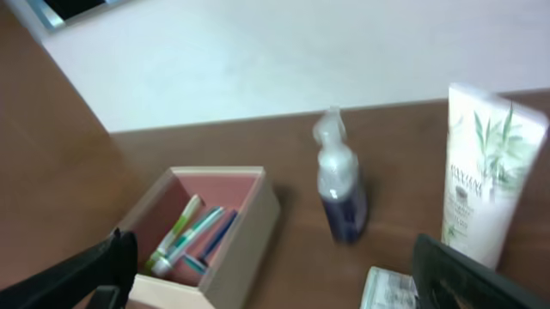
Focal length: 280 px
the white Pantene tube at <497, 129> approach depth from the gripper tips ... 109mm
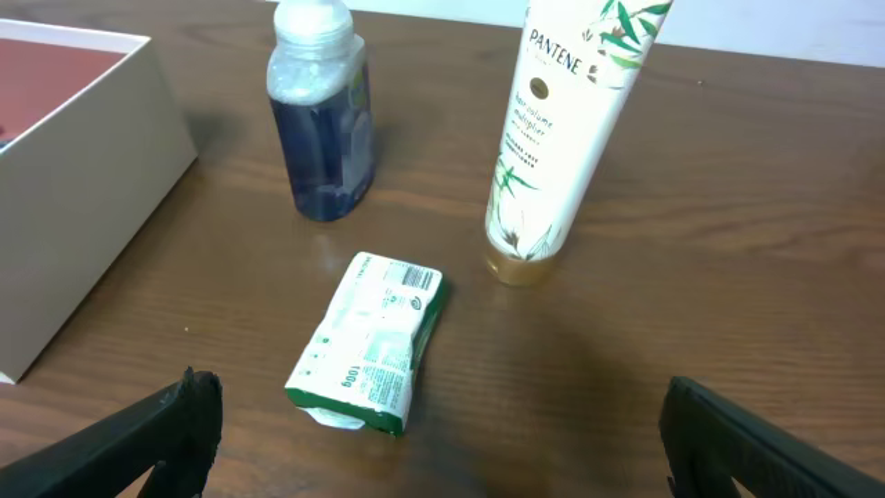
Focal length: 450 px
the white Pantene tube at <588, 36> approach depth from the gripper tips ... 111mm
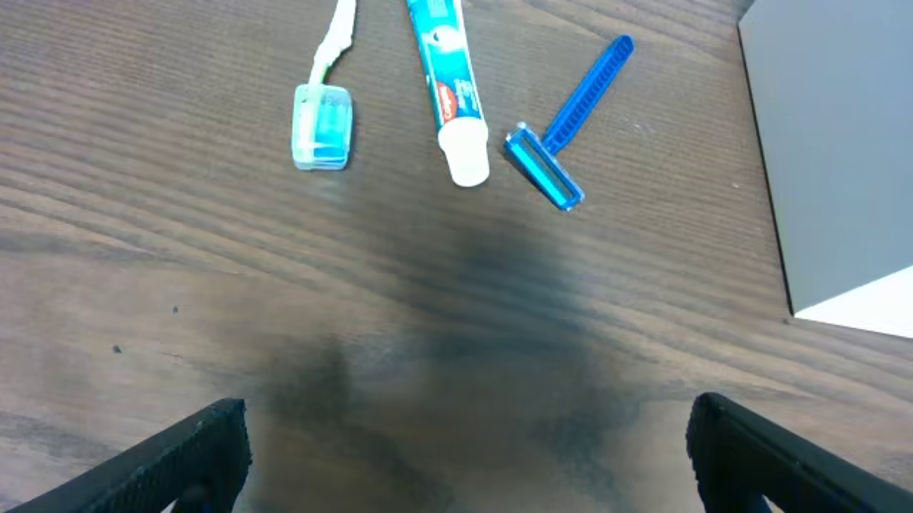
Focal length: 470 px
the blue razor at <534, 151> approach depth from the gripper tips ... 137mm
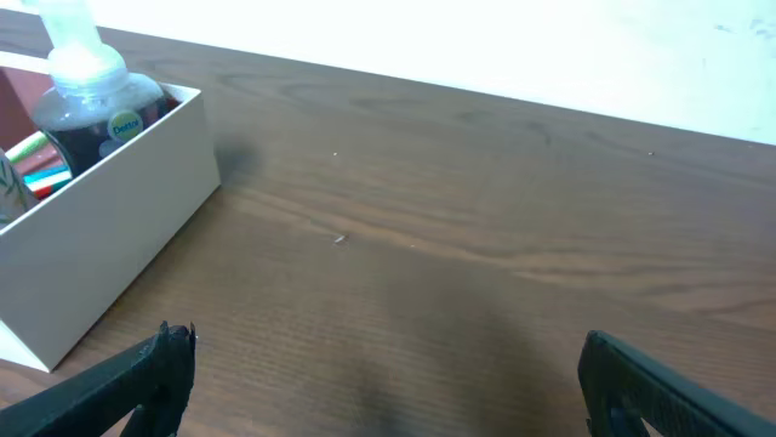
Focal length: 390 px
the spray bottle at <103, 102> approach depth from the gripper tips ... 185mm
